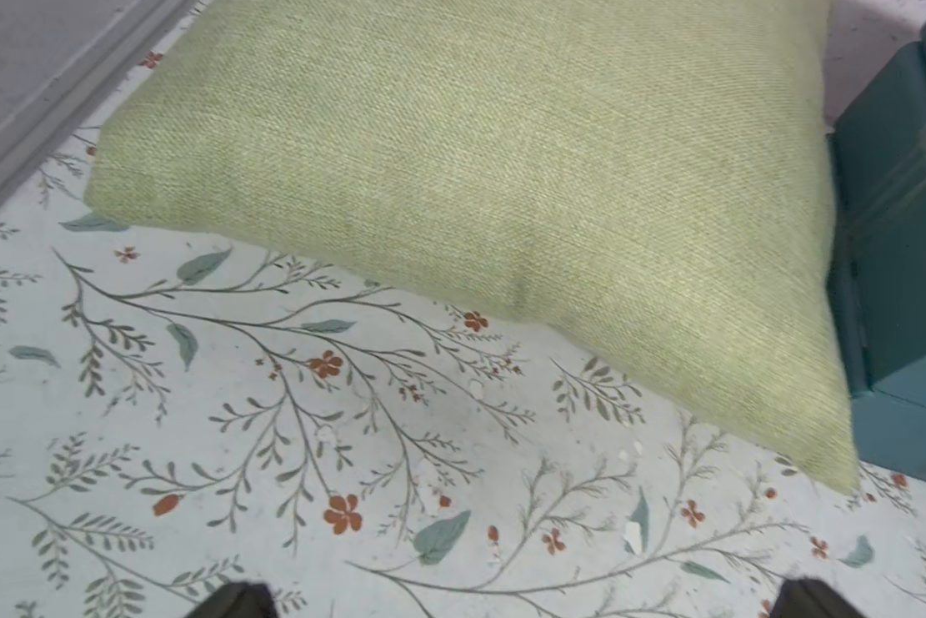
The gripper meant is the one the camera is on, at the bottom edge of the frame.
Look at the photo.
lateral gap from the gripper to the green cushion at (489, 97) (cm; use signs: + is right)	-2.1
Own-frame vertical gripper shift toward the green cushion at (489, 97)	up
the green cushion at (489, 97) forward offset from the fingertips along the tool axis (cm)	18.8
